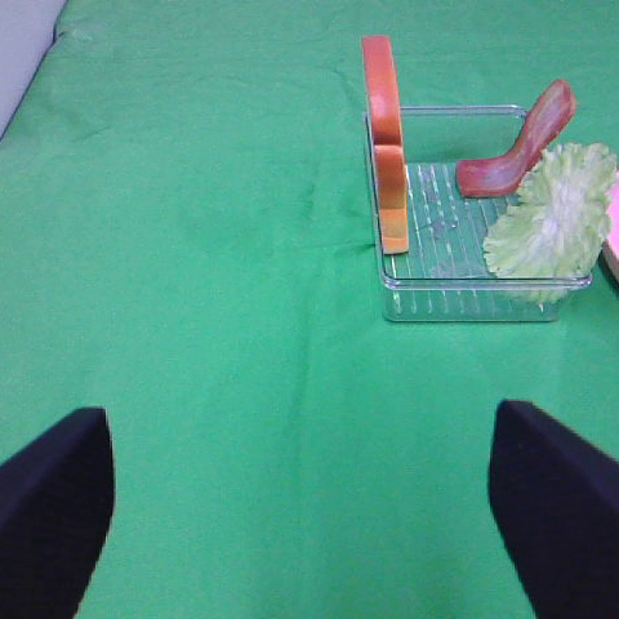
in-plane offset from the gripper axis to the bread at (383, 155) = 0.060 meters to the right; 0.001 meters up
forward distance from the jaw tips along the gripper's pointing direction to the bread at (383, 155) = 0.319 meters
